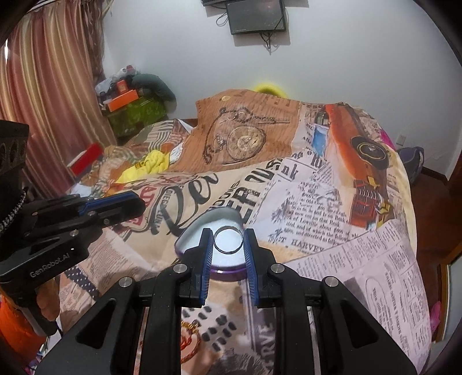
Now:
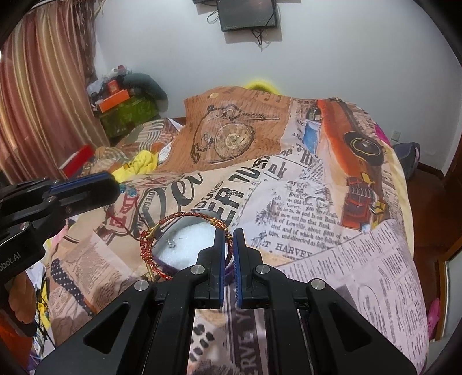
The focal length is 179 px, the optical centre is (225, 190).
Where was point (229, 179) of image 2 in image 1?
[246, 179]
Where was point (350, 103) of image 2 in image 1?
[356, 108]
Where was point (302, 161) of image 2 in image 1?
[312, 164]
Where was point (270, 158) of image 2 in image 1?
[283, 160]
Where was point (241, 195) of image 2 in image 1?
[258, 194]
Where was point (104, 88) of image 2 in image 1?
[113, 88]
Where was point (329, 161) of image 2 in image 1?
[337, 164]
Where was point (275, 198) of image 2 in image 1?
[289, 198]
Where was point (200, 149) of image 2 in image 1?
[213, 150]
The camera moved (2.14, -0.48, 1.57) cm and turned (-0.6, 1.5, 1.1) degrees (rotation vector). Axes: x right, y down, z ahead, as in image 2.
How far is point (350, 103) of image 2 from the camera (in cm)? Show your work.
Same point in image 1: (356, 108)
Lens distortion: too large to triangulate
Depth by eye ≈ 51.6 cm
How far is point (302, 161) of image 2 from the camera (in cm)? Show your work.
Same point in image 1: (312, 164)
Lens distortion: too large to triangulate
Depth by eye ≈ 35.5 cm
